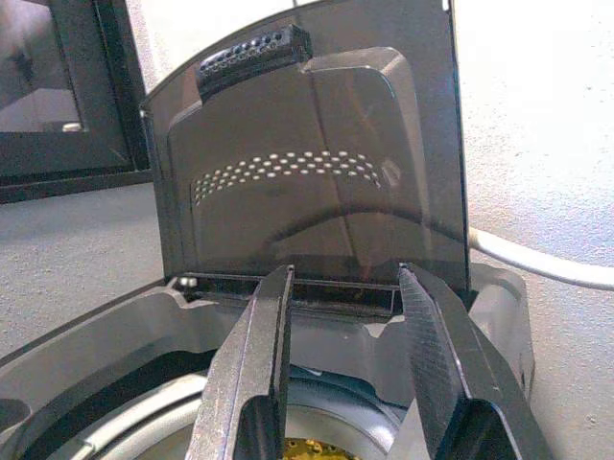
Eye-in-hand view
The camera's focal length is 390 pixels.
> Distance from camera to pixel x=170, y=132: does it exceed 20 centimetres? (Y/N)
Y
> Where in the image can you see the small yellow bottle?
I can't spot any small yellow bottle.
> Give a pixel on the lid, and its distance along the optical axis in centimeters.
x=318, y=173, 40.2 centimetres
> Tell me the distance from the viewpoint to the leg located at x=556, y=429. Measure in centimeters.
I can't see the leg here.
